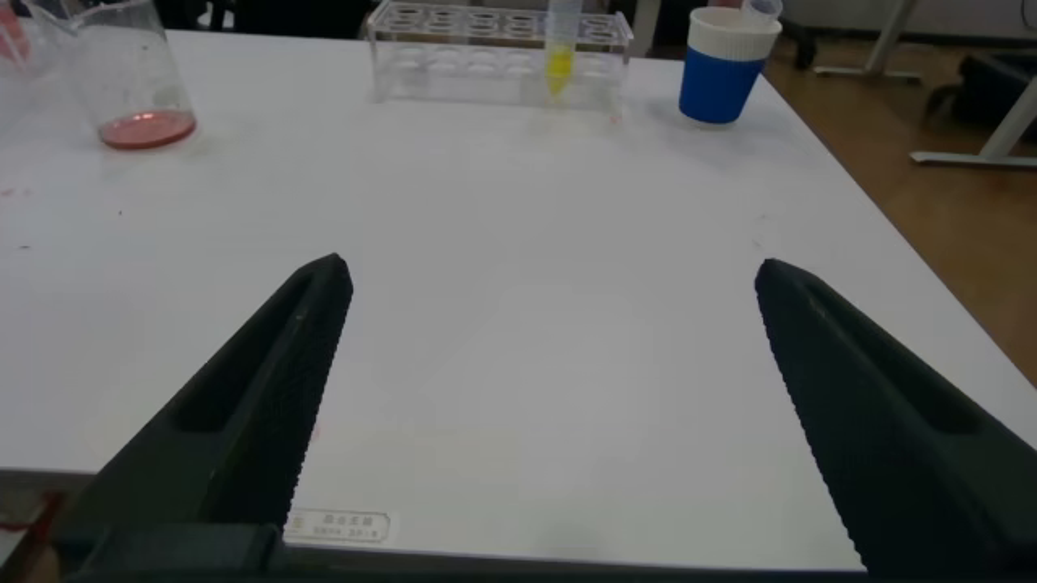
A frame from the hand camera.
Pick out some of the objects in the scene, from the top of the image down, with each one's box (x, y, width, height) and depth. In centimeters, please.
glass beaker: [24, 0, 172, 149]; 37.4 cm
test tube with yellow liquid: [544, 0, 39, 102]; 47.7 cm
blue and white cup: [679, 6, 102, 119]; 44.6 cm

